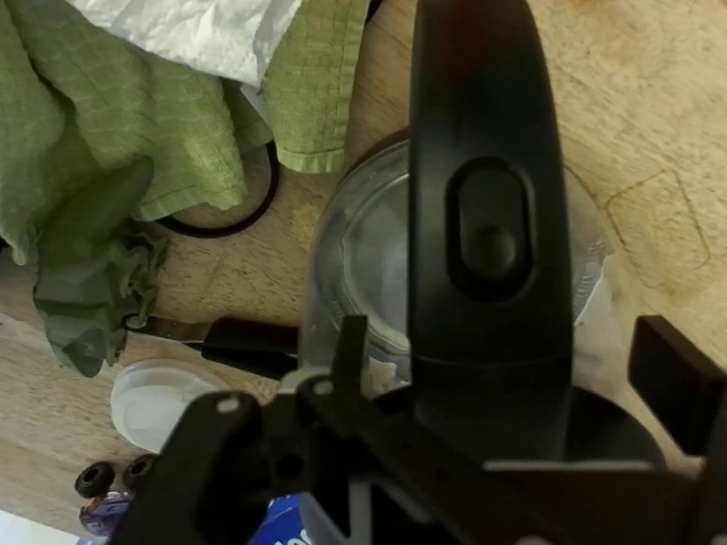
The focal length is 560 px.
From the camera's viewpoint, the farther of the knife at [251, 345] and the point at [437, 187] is the knife at [251, 345].
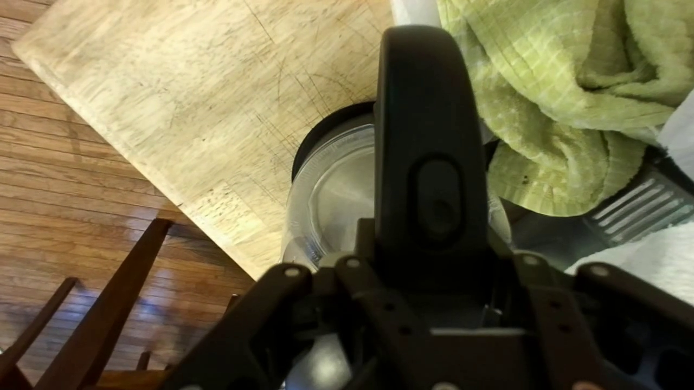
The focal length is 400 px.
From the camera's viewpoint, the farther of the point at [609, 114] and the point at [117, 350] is the point at [117, 350].
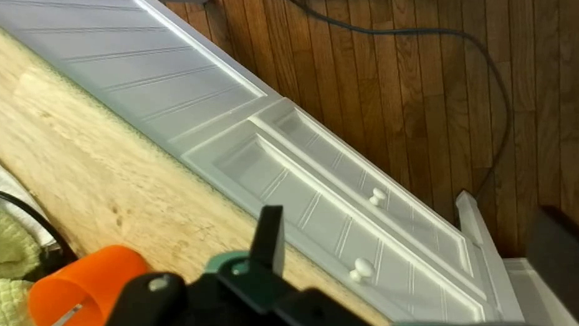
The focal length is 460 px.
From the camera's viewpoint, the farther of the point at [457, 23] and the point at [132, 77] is the point at [457, 23].
